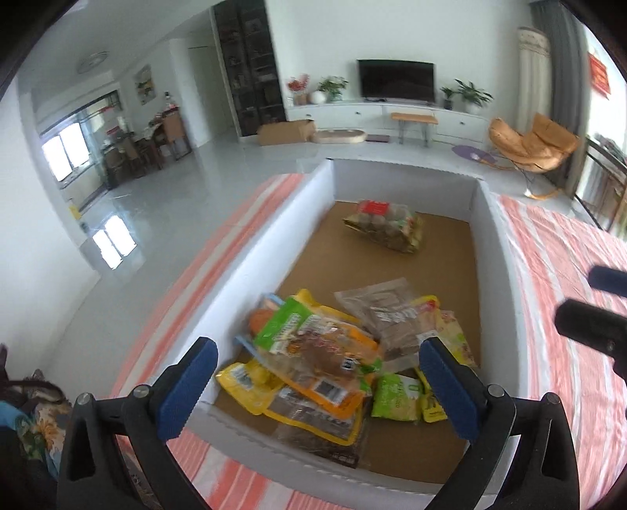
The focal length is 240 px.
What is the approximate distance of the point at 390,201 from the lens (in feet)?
1.484

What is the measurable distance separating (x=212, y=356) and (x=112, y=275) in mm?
2127

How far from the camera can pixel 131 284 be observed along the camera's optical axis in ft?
4.433

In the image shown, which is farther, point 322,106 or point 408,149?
point 322,106

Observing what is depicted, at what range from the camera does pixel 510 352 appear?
147 mm

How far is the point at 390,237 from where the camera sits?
35.3cm

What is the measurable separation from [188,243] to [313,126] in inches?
77.63

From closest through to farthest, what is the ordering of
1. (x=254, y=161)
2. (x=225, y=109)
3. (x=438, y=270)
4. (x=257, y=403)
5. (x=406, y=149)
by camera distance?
(x=257, y=403), (x=438, y=270), (x=406, y=149), (x=254, y=161), (x=225, y=109)

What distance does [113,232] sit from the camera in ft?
6.329

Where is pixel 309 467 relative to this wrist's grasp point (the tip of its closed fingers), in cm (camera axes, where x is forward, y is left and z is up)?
(-1.4, 0.5, -9.2)

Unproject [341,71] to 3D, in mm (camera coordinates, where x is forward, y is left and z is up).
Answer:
(2086, -287, 2280)

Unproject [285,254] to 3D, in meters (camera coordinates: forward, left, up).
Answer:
(0.339, 0.044, 0.021)

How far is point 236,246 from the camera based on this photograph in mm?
416

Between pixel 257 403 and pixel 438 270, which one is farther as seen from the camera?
pixel 438 270

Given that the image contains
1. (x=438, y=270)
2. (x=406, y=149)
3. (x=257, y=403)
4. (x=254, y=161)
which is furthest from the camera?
(x=254, y=161)

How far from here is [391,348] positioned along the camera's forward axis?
0.218m

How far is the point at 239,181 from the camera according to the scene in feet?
6.803

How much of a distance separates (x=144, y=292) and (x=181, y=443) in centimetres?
145.7

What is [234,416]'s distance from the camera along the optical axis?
21.3 cm

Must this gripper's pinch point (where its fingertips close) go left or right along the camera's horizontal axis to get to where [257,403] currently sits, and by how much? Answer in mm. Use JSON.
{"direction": "left", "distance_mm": 58}

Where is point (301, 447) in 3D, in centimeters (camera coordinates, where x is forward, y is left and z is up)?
(18.1, 1.5, -16.5)

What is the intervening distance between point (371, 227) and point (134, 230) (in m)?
2.414

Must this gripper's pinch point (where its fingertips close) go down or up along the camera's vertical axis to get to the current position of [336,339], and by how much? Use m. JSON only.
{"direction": "down", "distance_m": 0.028}

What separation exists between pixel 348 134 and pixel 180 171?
7.460 ft

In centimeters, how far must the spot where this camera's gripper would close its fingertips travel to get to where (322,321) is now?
9.7

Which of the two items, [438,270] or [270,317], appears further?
[438,270]

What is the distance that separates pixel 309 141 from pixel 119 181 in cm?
348.3
